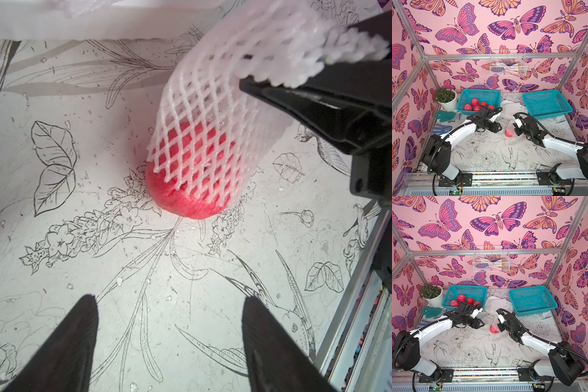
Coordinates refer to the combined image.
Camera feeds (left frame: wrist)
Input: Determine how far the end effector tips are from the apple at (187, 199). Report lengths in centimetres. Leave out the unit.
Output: 8.8
